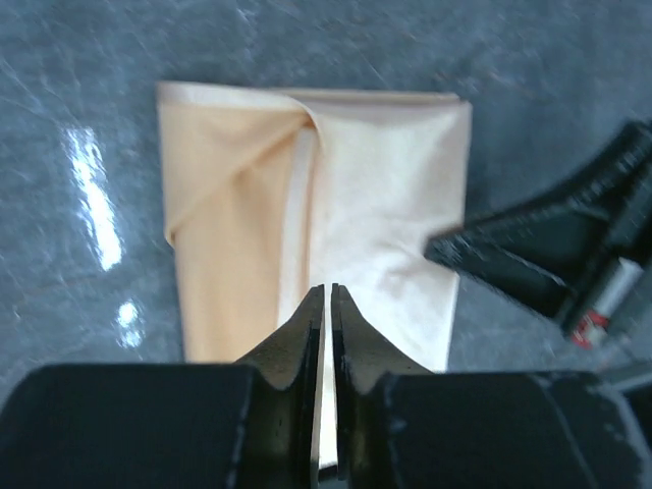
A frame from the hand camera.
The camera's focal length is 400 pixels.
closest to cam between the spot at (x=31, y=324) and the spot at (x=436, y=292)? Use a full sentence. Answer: Between the spot at (x=31, y=324) and the spot at (x=436, y=292), the one more in the foreground is the spot at (x=31, y=324).
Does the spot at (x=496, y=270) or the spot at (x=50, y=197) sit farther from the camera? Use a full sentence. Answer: Given the spot at (x=496, y=270) and the spot at (x=50, y=197), the farther one from the lens is the spot at (x=496, y=270).
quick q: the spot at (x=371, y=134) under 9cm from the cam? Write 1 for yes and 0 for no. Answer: 0
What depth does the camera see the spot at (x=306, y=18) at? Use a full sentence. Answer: From the viewpoint of this photo, the spot at (x=306, y=18) is 19.8cm away.
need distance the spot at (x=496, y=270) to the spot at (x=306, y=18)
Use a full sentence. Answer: Between the spot at (x=496, y=270) and the spot at (x=306, y=18), the distance is 16.7cm.
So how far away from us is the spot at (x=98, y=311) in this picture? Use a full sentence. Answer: In camera coordinates, the spot at (x=98, y=311) has a depth of 20.8cm.
